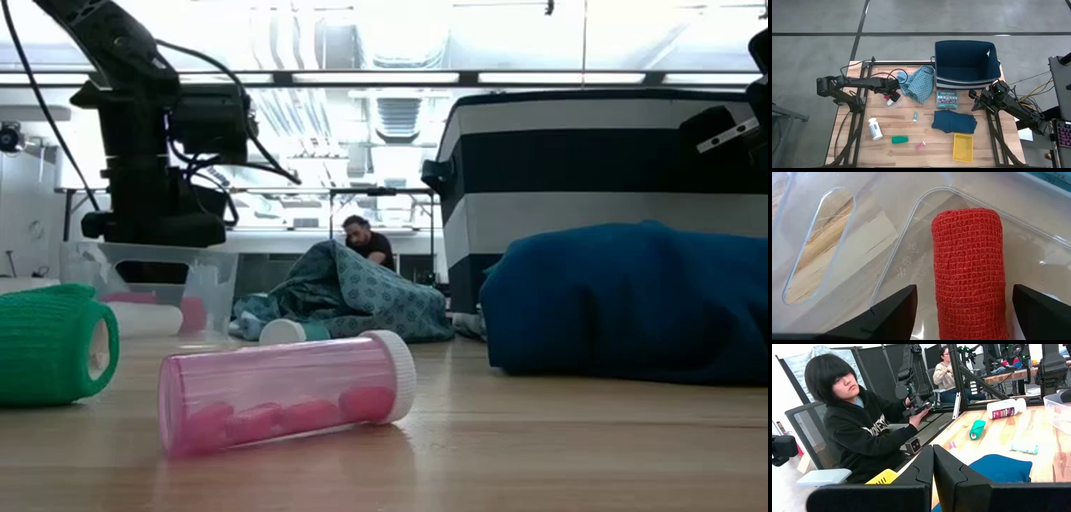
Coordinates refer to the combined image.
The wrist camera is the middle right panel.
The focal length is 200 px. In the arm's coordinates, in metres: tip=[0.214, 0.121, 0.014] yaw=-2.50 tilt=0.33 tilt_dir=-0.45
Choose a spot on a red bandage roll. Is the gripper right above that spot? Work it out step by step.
Red bandage roll: at (969, 277)
Spot straight below the gripper: (966, 291)
Offset right in the image ≈ 0.003 m
Offset up in the image ≈ 0.010 m
Image right, in the arm's axes = (cos(yaw), sin(yaw)) = (cos(-2.50), sin(-2.50)) = (-0.801, -0.598)
Image up, in the arm's axes = (-sin(yaw), cos(yaw)) = (0.598, -0.801)
Move = offset right × image right + offset up × image up = 0.003 × (-0.801, -0.598) + 0.010 × (0.598, -0.801) = (0.004, -0.010) m
Goal = tip + move = (0.214, 0.121) + (0.004, -0.010) = (0.218, 0.111) m
Distance to move = √(0.004² + (-0.010)²) = 0.011 m
Lined up (within 0.02 m)? 0.011 < 0.02, so yes
